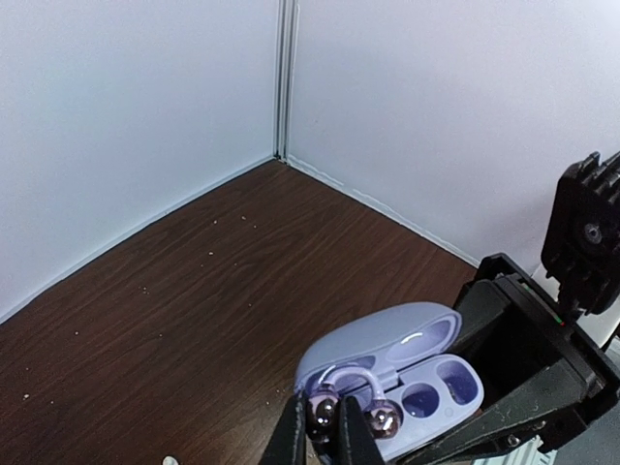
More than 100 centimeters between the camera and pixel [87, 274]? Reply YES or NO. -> NO
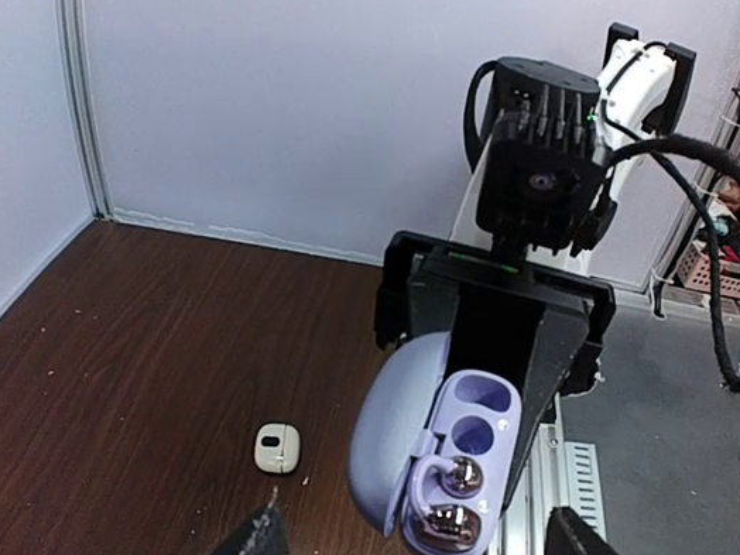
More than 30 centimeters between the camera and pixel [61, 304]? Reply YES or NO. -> YES
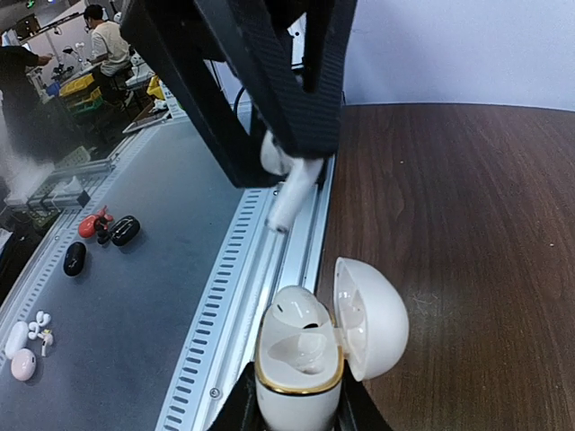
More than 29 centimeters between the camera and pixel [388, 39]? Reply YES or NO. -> YES
